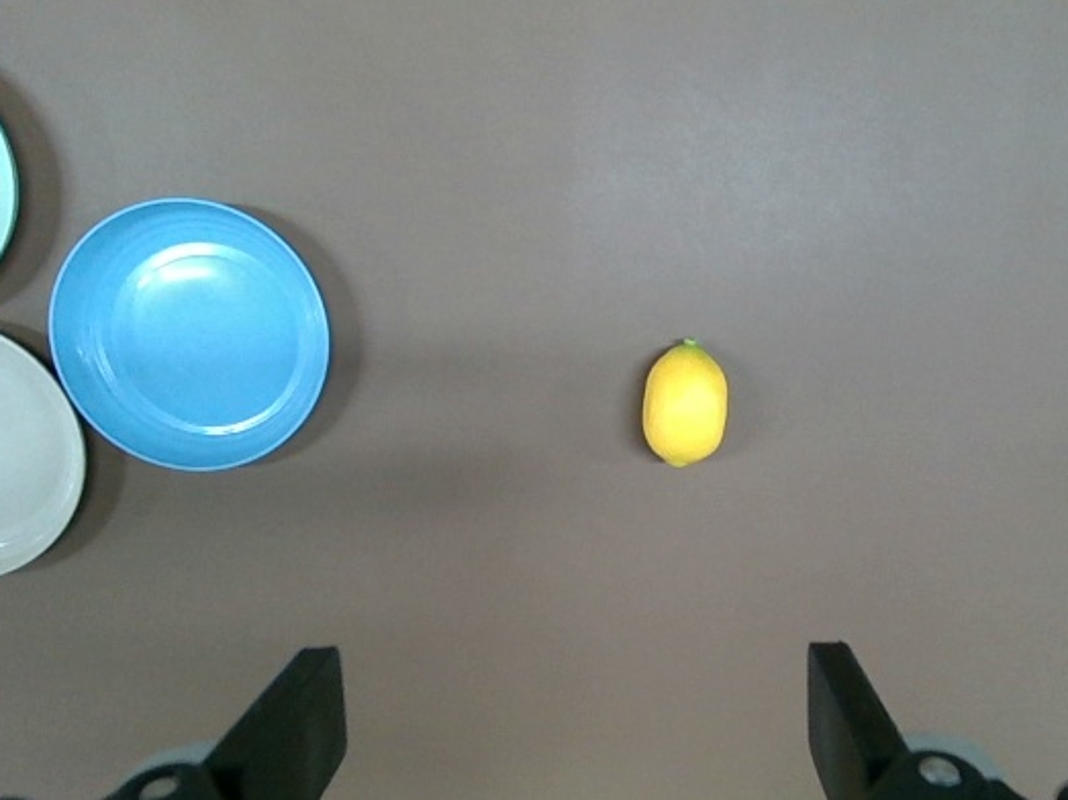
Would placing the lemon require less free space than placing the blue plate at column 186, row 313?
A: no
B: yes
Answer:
B
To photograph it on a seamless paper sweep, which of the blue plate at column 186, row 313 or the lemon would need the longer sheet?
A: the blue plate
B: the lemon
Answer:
A
